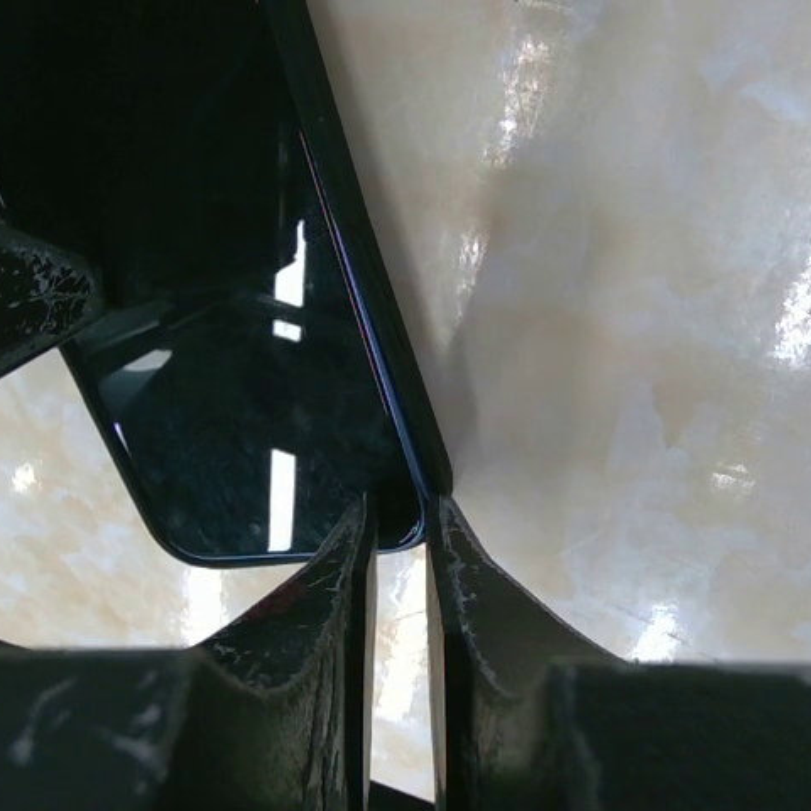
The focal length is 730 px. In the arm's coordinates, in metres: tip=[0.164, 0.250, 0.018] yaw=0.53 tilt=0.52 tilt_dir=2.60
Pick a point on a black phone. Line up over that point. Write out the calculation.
Black phone: pixel (141, 110)
Where the gripper would land: (422, 476)
Offset right in the picture ~ -0.051 m
Offset up in the picture ~ 0.075 m
Picture right, in the arm's axes = (cos(yaw), sin(yaw)) = (cos(0.53), sin(0.53)) = (0.863, 0.506)
Picture up, in the arm's axes = (-sin(yaw), cos(yaw)) = (-0.506, 0.863)
Move = offset right * picture right + offset up * picture up = -0.051 * (0.863, 0.506) + 0.075 * (-0.506, 0.863) = (-0.082, 0.039) m
Target = tip + move = (0.164, 0.250) + (-0.082, 0.039) = (0.082, 0.289) m
Distance to move = sqrt((-0.082)**2 + 0.039**2) = 0.091 m
Lined up before the move (within 0.02 m)? 0.091 >= 0.02, so no
